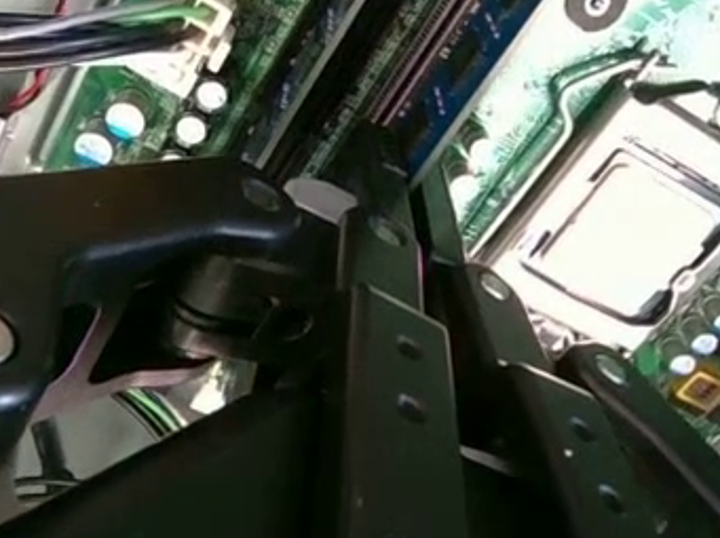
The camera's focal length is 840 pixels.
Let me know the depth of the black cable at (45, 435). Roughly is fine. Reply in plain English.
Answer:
Its depth is about 0.23 meters.
